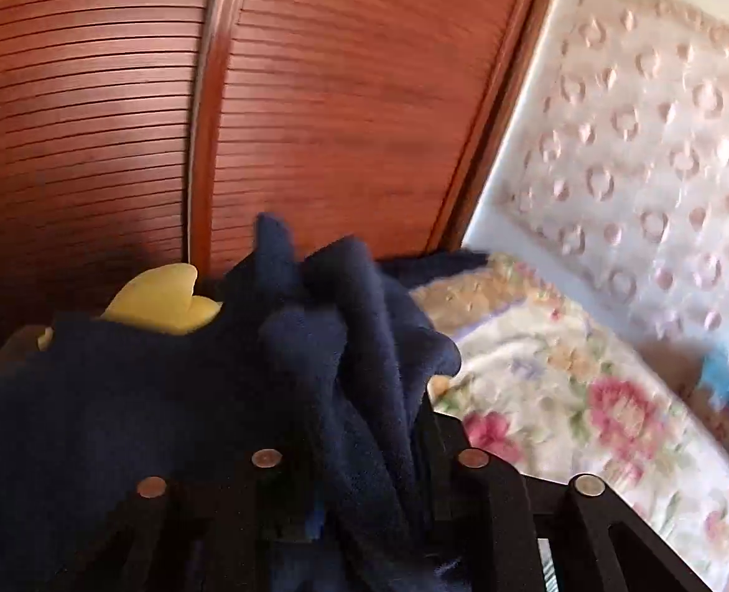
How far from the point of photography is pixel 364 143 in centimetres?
80.8

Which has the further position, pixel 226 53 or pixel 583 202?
pixel 583 202

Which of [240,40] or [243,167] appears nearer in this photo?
[240,40]

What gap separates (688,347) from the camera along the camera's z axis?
3.563 feet

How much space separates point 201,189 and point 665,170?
4.623 ft

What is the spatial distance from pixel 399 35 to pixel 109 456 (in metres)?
0.826

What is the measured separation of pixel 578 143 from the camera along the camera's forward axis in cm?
121.6

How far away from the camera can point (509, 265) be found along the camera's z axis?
1.090 meters

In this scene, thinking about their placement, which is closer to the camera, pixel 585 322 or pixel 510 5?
pixel 510 5

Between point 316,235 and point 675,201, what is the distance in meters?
1.218

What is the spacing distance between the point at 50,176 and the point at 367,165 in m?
0.662

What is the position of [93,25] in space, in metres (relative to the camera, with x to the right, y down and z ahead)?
(-0.402, -0.397, 0.359)

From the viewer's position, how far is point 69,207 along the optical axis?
1.699 feet

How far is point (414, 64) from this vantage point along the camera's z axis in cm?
73.7

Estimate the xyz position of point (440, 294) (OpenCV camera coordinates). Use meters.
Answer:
(0.171, -0.003, 0.872)

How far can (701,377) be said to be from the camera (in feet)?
3.249

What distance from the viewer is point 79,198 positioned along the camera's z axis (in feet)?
1.705

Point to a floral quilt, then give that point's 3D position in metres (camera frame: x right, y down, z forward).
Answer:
[560, 393], at (0.415, 0.207, 0.733)
